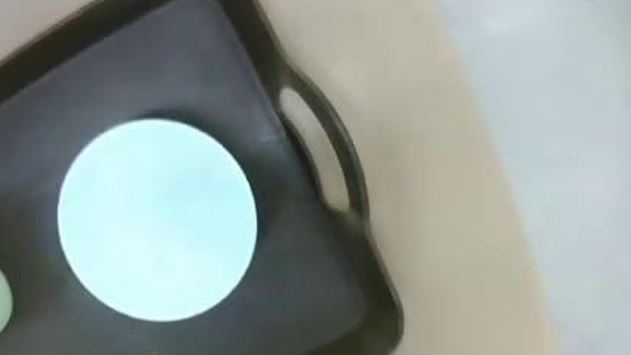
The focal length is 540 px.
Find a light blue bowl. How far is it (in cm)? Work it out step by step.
Position in the image: (156, 198)
Edge pixels: (157, 119), (157, 320)
Size in the image = 320 - 119 = 201 px
Real size ≈ 11.5 cm
Depth = focal length × real size / size in the image = 540 × 11.5 / 201 = 30.9 cm
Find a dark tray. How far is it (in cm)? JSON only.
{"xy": [178, 45], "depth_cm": 32.6}
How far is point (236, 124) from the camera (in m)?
0.34
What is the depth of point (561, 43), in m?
1.19
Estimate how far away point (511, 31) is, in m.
1.19
